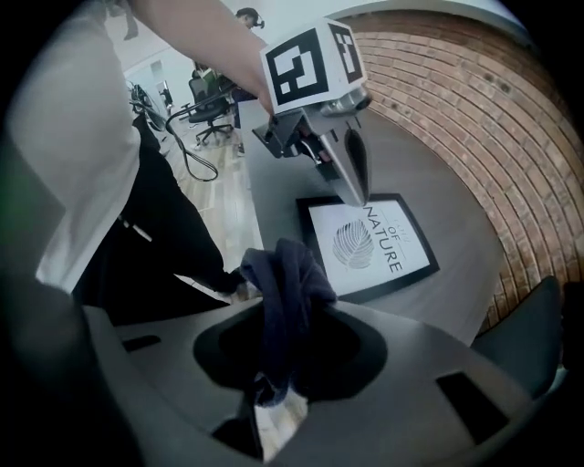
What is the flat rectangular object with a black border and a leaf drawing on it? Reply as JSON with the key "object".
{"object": "framed print"}
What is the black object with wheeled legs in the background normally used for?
Sitting at a desk
Could you tell me how far apart the surface at column 276, row 224 and the dark blue cloth located at column 286, row 300 really are? In cm, please.
Roughly 12.1 cm.
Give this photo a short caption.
Gripper view of a table by a brick wall
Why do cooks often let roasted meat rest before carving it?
Resting helps the meat keep more of its juices when it is cut.
Which sits closer to the camera, the dark blue cloth located at column 286, row 300 or the surface at column 336, row 264, in this frame?
It's the dark blue cloth located at column 286, row 300.
